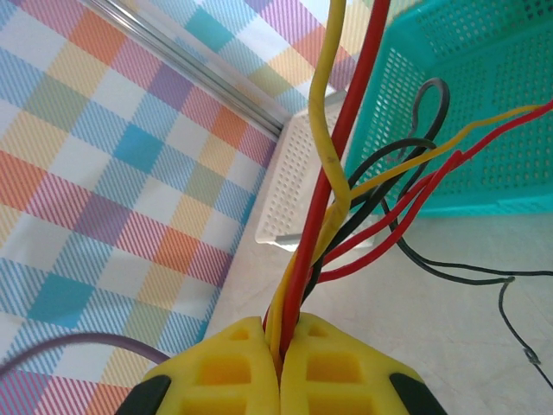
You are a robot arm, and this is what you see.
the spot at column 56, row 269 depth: 26 inches
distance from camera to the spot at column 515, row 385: 12 inches
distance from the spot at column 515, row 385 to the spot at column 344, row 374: 14 inches
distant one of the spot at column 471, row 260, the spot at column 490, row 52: the spot at column 490, row 52
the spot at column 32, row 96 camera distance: 25 inches
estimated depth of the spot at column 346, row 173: 18 inches
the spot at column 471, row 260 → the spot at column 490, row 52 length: 13 inches
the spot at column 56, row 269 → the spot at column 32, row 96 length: 13 inches
